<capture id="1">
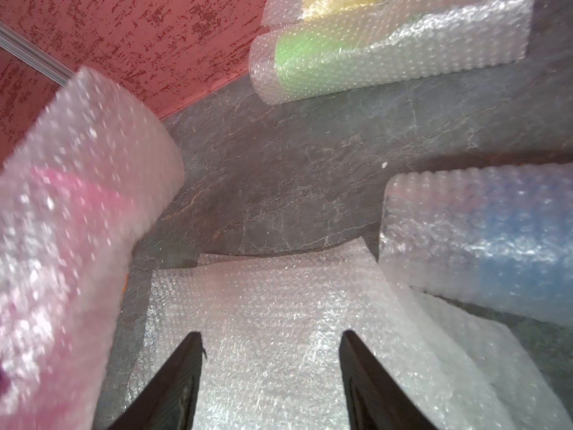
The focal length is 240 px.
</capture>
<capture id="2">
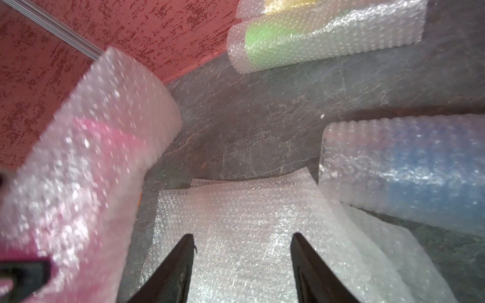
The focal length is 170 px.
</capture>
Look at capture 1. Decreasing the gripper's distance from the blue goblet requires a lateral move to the right.
